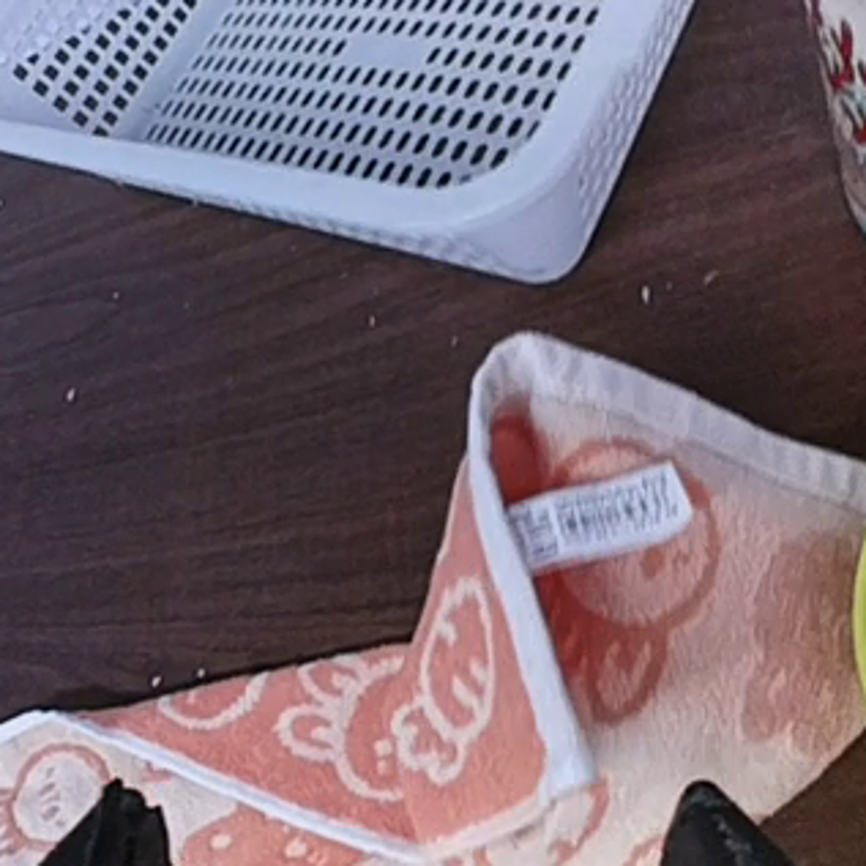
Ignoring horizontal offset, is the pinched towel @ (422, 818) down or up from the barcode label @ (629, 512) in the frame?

down

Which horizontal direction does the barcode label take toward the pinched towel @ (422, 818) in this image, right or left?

left

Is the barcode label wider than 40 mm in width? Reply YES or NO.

NO

